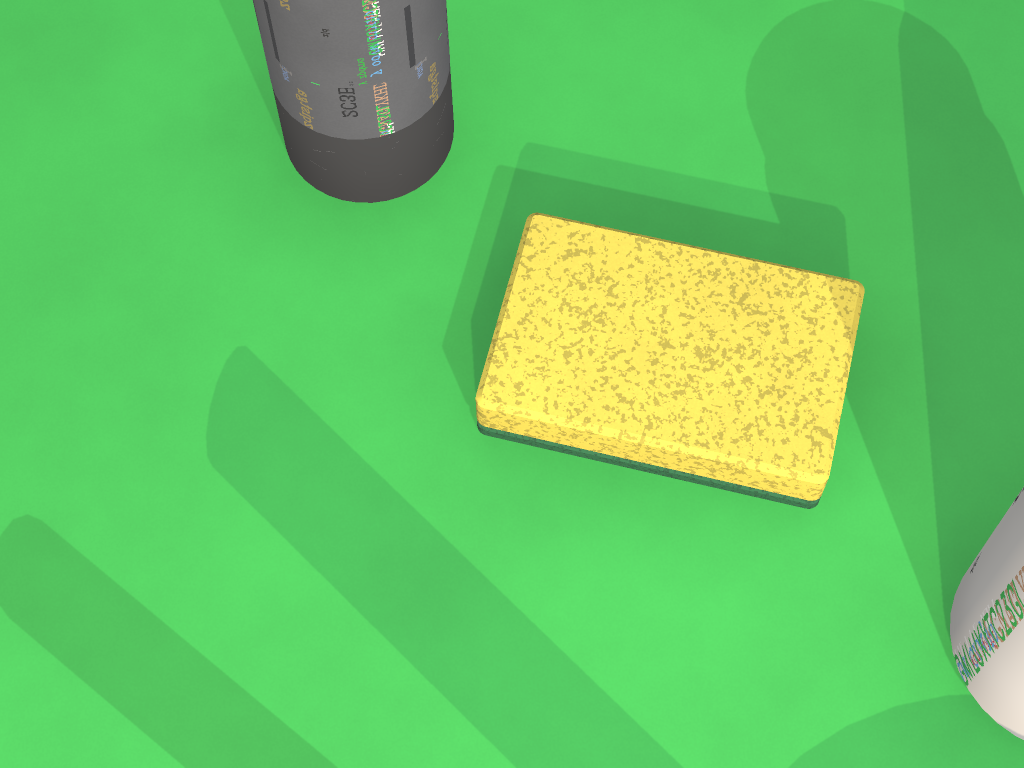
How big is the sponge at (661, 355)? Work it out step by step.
True size ~ 11.2 cm
Endpoints: (498, 319), (843, 397)
Apparent size = sqrt((843 - 498)**2 + (397 - 319)**2) = 354 px
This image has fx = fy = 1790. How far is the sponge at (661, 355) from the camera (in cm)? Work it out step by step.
Distance = focal length * true size / apparent size = 1790 * 11.2 / 354 = 56.6 cm
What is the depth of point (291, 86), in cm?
56.7
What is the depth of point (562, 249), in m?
0.583
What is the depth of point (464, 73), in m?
0.642
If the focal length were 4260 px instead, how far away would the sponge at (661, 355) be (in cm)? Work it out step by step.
Distance = focal length * true size / apparent size = 4260 * 11.2 / 354 = 134.8 cm
